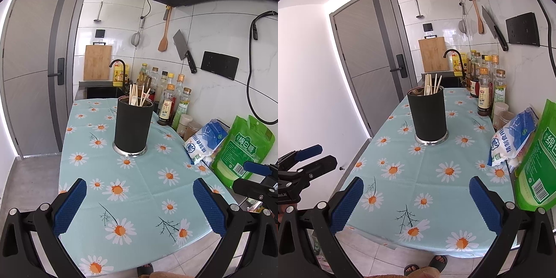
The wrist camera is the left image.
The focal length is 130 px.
1. Not the length, the width: how wide is the black utensil holder at (132,126)?
A) 9.9 centimetres B) 14.8 centimetres
A
2. Distance from the counter at (140,183) to the small white spoon at (134,100)?
A) 12.0 centimetres B) 24.8 centimetres C) 51.2 centimetres
B
3. Range to the counter at (140,183)?
A) 12.2 centimetres B) 20.1 centimetres C) 33.0 centimetres
C
